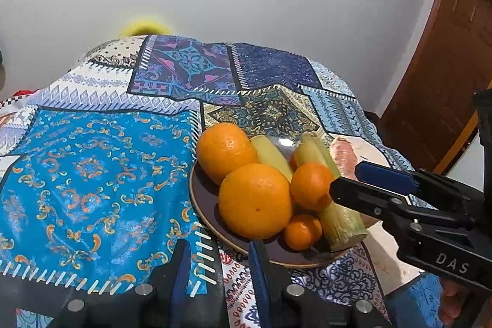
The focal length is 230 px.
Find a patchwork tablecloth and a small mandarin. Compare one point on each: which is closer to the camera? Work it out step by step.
Patchwork tablecloth: at (90, 178), depth ≈ 20.4 cm
Small mandarin: at (302, 231), depth ≈ 18.2 cm
Depths: 18.2 < 20.4
Answer: small mandarin
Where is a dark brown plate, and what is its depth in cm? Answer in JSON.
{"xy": [205, 204], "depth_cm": 21.4}
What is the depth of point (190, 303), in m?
0.16
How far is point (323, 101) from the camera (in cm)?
44.5
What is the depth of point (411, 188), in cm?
13.9
